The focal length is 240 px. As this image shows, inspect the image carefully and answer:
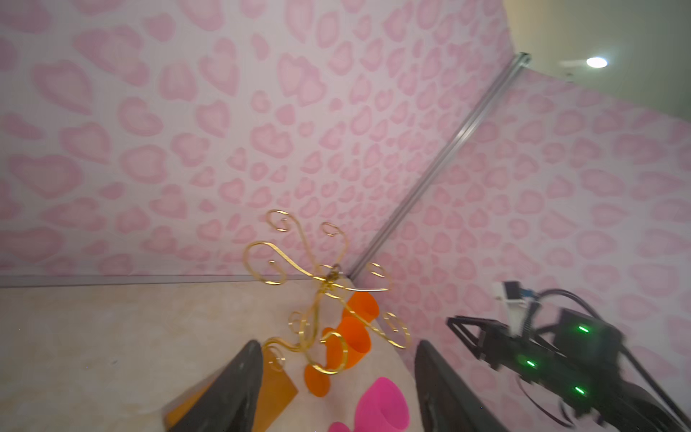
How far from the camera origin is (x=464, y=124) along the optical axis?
2.774 feet

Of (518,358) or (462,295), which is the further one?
(462,295)

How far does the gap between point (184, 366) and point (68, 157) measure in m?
0.373

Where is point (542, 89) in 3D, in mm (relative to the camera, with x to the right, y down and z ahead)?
(632, -362, 737)

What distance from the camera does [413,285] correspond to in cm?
90.8

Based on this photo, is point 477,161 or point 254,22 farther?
point 477,161

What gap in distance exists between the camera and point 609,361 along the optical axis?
1.129ft

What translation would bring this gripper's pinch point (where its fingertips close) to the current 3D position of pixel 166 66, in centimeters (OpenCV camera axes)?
(-25.6, -26.2, 27.1)

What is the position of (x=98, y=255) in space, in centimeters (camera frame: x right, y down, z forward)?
(-46.2, 7.1, 47.0)

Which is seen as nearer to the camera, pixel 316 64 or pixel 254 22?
pixel 254 22

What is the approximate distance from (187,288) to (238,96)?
1.375 feet

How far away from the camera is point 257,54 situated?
0.421m

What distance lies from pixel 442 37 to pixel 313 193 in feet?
1.616

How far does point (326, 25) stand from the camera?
17.82 inches

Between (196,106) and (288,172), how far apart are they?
0.231 m

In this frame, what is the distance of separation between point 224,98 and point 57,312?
0.435 metres

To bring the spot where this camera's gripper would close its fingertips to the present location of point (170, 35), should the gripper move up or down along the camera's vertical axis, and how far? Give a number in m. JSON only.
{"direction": "up", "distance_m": 0.295}

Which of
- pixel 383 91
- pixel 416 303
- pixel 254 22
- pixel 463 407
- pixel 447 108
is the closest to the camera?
pixel 463 407

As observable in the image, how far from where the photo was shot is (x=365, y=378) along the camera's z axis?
26.76 inches

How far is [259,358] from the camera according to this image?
0.090 m

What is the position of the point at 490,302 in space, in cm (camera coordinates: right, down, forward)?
(47.9, 25.1, 74.7)

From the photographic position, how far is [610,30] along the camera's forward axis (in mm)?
1648

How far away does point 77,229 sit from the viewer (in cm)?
42.7

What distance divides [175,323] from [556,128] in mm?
1089

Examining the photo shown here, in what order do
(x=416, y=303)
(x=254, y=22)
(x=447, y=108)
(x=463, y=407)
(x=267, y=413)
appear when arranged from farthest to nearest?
(x=416, y=303)
(x=447, y=108)
(x=267, y=413)
(x=254, y=22)
(x=463, y=407)

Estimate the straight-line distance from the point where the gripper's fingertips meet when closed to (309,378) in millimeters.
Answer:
575

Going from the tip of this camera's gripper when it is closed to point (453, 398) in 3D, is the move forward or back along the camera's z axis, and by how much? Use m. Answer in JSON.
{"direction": "back", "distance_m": 0.030}
